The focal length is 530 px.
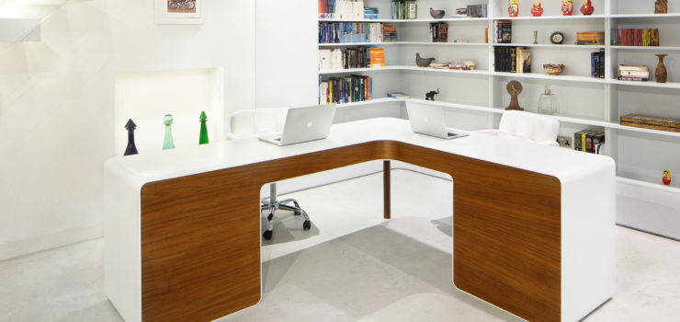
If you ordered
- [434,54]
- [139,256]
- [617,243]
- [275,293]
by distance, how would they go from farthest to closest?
[434,54]
[617,243]
[275,293]
[139,256]

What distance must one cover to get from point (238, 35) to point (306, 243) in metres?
1.94

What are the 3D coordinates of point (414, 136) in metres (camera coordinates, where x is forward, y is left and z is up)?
(3.47, -0.49, 0.16)

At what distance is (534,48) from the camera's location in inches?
204

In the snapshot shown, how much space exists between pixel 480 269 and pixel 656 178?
94.3 inches

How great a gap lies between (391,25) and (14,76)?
409 centimetres

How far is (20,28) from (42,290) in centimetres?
161

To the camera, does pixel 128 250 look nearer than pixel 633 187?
Yes

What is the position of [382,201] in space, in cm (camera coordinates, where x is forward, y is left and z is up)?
(491, -39, -38)

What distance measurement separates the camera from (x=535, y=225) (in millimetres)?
2652

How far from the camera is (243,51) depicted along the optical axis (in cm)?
467

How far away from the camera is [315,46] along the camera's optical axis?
5238 millimetres

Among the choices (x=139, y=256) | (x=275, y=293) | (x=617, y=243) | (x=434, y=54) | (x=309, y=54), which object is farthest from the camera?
(x=434, y=54)

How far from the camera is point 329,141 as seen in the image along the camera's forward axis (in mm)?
3355

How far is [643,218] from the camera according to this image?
13.6 ft

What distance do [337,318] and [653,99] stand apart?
3264 mm

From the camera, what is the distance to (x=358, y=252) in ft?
12.2

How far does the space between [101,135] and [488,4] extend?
3.84m

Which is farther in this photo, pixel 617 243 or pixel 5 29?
pixel 617 243

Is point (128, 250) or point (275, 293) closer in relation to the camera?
point (128, 250)

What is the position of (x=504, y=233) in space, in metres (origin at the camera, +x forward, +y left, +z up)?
(2.80, -0.87, -0.38)

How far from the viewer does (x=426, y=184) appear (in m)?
5.52

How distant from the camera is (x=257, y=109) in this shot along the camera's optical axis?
4.61 meters
